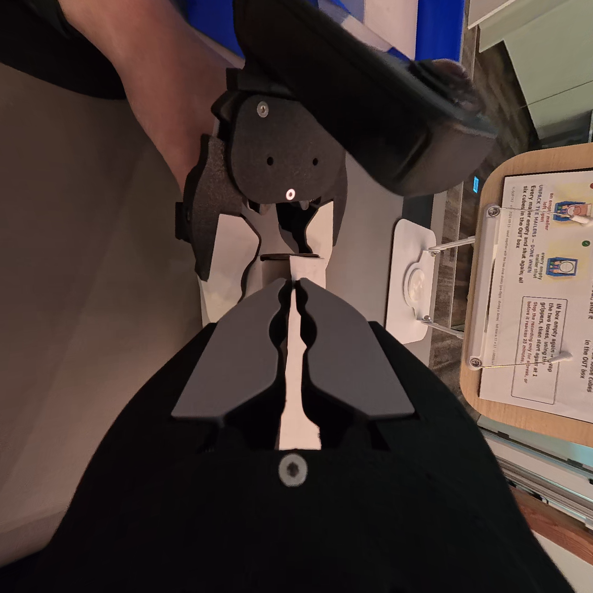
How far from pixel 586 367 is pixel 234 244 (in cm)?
40.5

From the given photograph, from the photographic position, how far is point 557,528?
1880mm

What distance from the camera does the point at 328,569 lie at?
3.9 cm

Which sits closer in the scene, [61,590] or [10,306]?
[61,590]

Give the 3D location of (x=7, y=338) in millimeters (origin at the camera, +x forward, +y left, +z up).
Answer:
(157, 182, -26)

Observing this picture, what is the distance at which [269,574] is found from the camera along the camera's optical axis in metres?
0.04

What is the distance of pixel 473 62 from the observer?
2416 millimetres

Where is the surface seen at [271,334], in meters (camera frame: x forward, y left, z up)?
(0.094, 0.009, -0.015)

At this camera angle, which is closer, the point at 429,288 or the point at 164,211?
the point at 164,211

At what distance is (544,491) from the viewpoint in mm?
3007

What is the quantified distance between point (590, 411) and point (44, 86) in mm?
571

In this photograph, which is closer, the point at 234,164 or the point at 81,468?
the point at 234,164

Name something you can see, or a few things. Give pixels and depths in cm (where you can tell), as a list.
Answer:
- box [308,272]
- instruction sheet [529,288]: 30.2 cm

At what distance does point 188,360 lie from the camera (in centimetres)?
8.0

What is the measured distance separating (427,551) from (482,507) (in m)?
0.02

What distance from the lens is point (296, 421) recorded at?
0.524 feet

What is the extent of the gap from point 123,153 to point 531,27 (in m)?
4.44

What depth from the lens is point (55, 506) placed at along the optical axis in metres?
0.18
